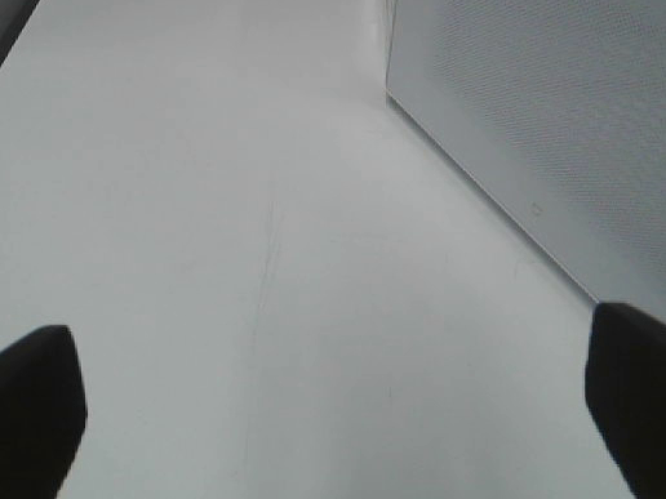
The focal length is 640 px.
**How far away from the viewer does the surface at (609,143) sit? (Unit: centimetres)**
It's roughly 34.9 centimetres from the lens.

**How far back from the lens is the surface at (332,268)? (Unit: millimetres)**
435 millimetres from the camera.

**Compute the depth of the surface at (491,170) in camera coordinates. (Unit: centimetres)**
About 45.4 centimetres.

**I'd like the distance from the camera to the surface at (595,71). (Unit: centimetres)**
Roughly 33.6 centimetres from the viewpoint.

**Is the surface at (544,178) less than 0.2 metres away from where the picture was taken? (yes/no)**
No.

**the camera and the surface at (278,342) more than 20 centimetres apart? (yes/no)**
Yes.

